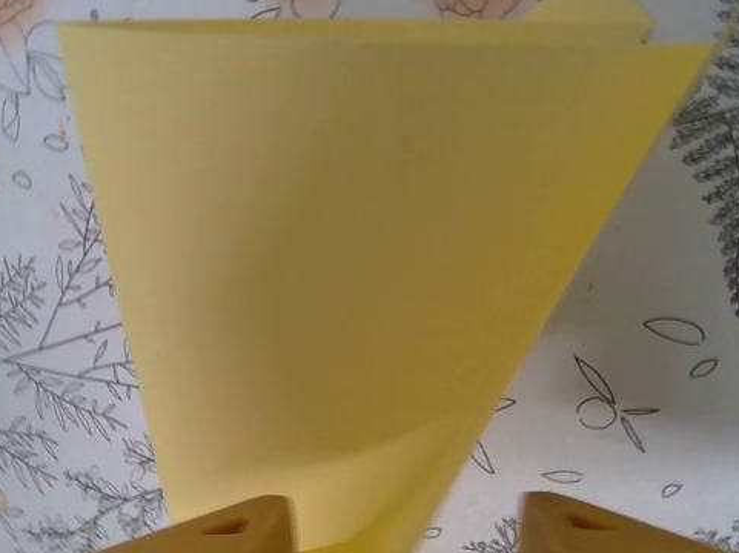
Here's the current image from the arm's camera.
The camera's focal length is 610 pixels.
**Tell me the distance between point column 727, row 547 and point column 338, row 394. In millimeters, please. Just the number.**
79

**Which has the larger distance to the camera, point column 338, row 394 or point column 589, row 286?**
point column 338, row 394

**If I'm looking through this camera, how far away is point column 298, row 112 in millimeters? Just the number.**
113

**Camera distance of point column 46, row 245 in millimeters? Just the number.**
157

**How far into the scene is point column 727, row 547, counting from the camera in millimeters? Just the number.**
104

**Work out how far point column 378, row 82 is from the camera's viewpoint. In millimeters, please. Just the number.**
107

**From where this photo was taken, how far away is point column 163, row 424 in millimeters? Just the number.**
152

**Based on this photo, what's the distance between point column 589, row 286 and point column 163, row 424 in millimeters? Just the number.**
108

